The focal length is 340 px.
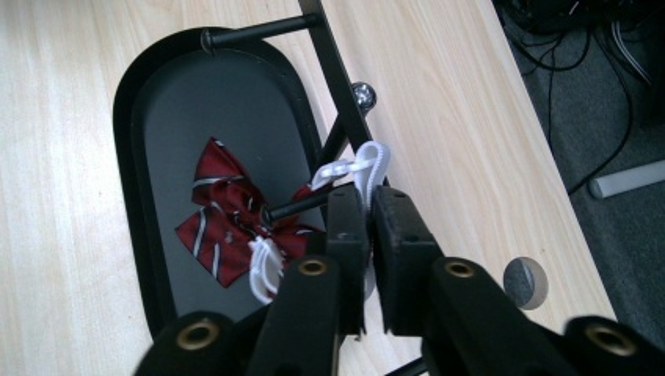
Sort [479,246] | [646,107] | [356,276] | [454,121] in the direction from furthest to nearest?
[646,107] → [454,121] → [479,246] → [356,276]

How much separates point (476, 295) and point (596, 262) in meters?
1.44

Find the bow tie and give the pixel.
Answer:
(228, 218)

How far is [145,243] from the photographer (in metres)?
0.27

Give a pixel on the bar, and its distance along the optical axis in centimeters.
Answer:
(330,54), 12.3 centimeters

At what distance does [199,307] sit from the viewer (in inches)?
10.61

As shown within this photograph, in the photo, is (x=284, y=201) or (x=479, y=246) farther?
(x=479, y=246)

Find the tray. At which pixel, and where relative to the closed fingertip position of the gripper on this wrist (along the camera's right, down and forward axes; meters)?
(134, 101), offset (-0.177, -0.083, 0.176)

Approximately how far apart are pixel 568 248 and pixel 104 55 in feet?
1.58

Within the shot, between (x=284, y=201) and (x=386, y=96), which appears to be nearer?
(x=284, y=201)

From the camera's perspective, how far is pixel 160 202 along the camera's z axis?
0.915 feet

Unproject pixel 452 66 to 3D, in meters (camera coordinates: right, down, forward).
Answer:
(0.130, -0.131, 0.363)

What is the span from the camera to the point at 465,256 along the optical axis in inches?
12.72

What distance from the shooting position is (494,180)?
346 millimetres

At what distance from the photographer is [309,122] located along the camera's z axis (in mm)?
302

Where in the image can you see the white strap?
(364, 165)

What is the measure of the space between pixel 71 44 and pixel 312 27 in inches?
10.87

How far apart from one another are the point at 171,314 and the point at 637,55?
1905 mm

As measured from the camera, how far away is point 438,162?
0.34m

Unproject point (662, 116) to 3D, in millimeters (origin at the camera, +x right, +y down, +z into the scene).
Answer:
(1330, -291, 1359)

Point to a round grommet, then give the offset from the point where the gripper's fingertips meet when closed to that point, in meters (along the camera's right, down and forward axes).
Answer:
[524, 282], offset (0.183, 0.085, 0.224)

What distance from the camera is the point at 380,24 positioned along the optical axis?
35.6 centimetres
